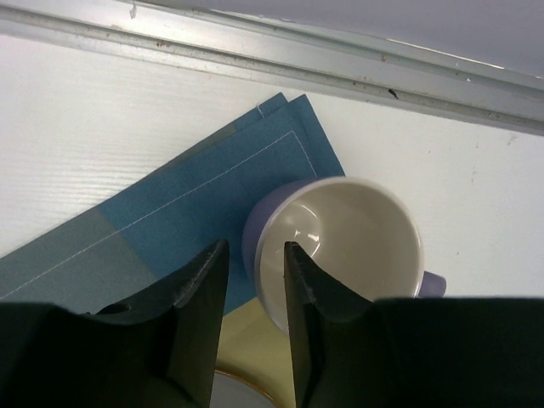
left shift needed to align gripper with the metal rail at (340, 64)? Answer: no
How much more forward travel do the fingers need to be level with the metal rail at (340, 64)? Answer: 16.5 centimetres
